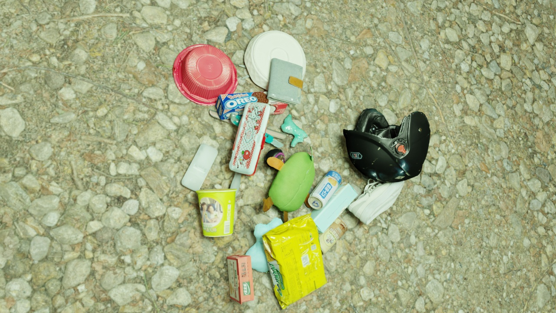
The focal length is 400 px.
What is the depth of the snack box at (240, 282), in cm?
104.9
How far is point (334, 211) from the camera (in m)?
1.180
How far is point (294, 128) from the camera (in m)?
1.221
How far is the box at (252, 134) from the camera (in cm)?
109.8
